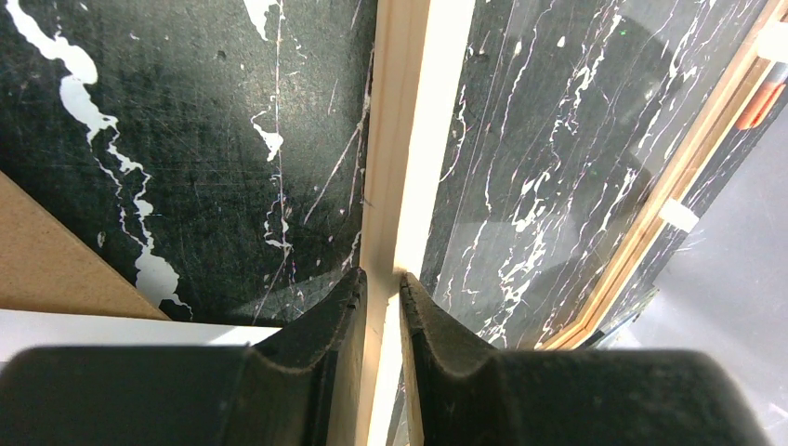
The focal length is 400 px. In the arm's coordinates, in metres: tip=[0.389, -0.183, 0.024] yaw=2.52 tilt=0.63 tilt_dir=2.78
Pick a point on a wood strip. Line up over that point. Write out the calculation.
Wood strip: pixel (745, 73)
Where the gripper would land: (380, 274)
Error right in the picture: about 0.364 m
Error up in the picture: about -0.006 m (as if seen from straight overhead; perspective puts the point's pixel above the landing spot)
Picture right, in the arm's axes = (cos(yaw), sin(yaw)) = (cos(2.52), sin(2.52)) = (-0.813, 0.582)
Picture up, in the arm's axes = (-sin(yaw), cos(yaw)) = (-0.582, -0.813)
Move = error right * picture right + error up * picture up = 0.364 * (-0.813, 0.582) + (-0.006) * (-0.582, -0.813) = (-0.292, 0.217) m
New position = tip + move = (0.389, -0.183) + (-0.292, 0.217) = (0.097, 0.034) m
Length of the move = sqrt((-0.292)^2 + 0.217^2) = 0.364 m
Lined up before moving (within 0.02 m)? 0.364 >= 0.02, so no
